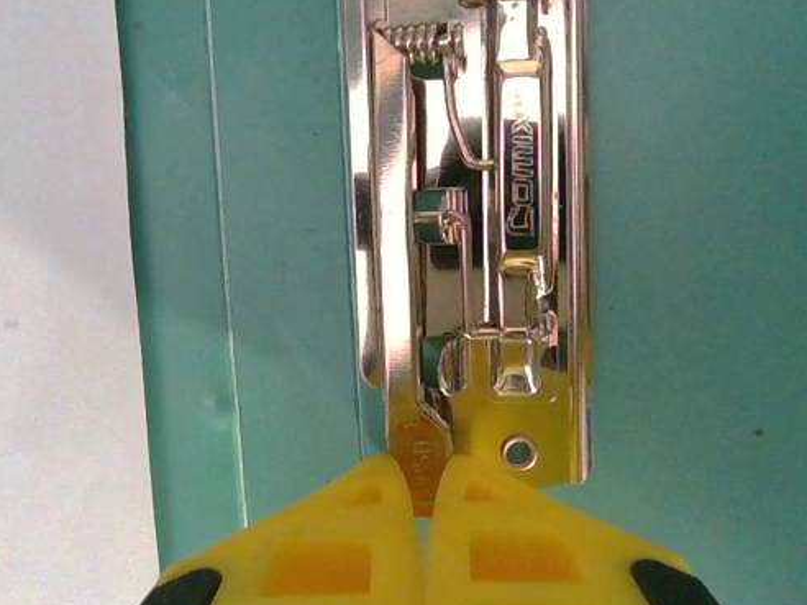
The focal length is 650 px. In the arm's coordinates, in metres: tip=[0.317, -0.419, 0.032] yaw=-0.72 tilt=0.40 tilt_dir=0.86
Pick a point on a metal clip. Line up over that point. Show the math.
Metal clip: pixel (465, 59)
Where the gripper would land: (426, 473)
Offset right in the picture: about 0.007 m
Offset up in the picture: about 0.062 m
Picture right, in the arm's axes = (cos(yaw), sin(yaw)) = (cos(-0.72), sin(-0.72)) = (0.752, -0.659)
Picture up, in the arm's axes = (-sin(yaw), cos(yaw)) = (0.659, 0.752)
Move = offset right * picture right + offset up * picture up = 0.007 * (0.752, -0.659) + 0.062 * (0.659, 0.752) = (0.046, 0.042) m
Target = tip + move = (0.317, -0.419) + (0.046, 0.042) = (0.363, -0.377) m
Distance to move = sqrt(0.046^2 + 0.042^2) = 0.062 m
Lined up to begin with (within 0.02 m)? 0.062 >= 0.02, so no
